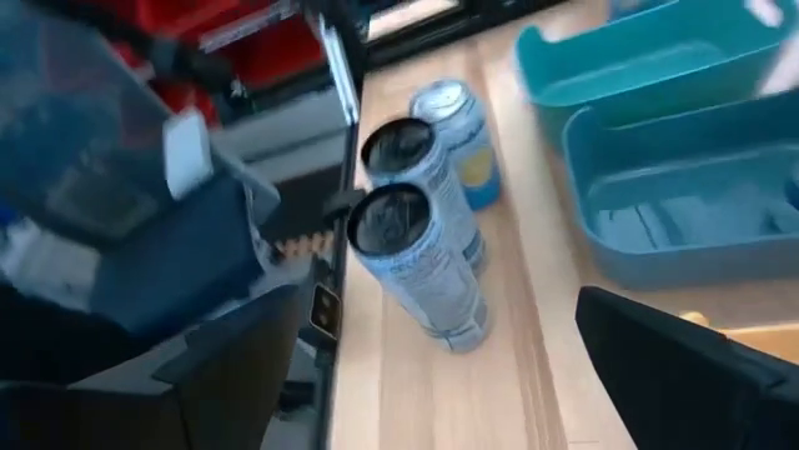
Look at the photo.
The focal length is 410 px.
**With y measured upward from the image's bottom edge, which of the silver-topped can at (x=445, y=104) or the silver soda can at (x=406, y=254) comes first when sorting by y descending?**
The silver-topped can.

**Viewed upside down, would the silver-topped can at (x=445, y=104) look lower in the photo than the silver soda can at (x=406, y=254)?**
Yes.

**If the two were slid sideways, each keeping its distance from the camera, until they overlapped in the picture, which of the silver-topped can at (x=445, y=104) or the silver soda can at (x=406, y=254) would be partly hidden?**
The silver-topped can.

